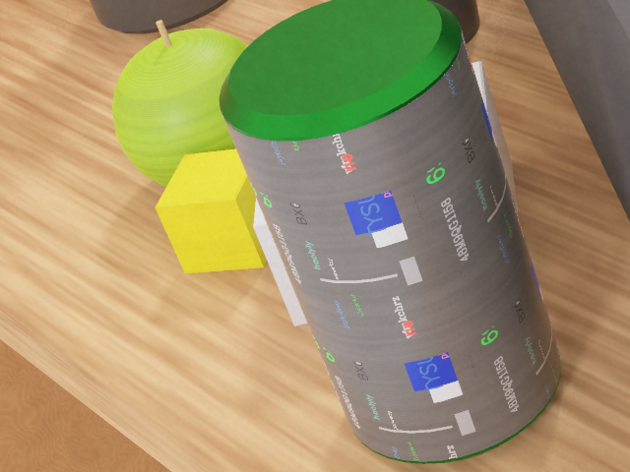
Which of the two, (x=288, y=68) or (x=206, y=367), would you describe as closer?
(x=288, y=68)

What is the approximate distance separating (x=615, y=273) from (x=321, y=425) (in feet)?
0.340

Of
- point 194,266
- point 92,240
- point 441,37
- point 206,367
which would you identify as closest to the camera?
point 441,37

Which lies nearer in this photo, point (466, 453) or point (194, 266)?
point (466, 453)

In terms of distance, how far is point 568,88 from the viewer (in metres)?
0.608

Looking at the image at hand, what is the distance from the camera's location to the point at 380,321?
0.445m

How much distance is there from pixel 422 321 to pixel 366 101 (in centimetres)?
6.7

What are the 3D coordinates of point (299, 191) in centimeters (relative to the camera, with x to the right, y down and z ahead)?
(-0.4, -1.1, 42.5)

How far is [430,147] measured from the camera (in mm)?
420

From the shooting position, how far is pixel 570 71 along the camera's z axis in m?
0.578

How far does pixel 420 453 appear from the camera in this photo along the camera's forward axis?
47.3 centimetres

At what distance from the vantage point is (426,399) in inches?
18.09

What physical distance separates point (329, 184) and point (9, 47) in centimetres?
41.9

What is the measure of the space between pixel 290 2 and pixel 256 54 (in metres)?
0.306

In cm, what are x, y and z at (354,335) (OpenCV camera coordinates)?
(1.1, 2.7, 45.2)

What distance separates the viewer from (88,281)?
61.5cm

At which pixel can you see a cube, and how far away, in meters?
(212, 214), 0.576 meters

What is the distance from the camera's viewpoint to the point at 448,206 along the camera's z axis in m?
0.430
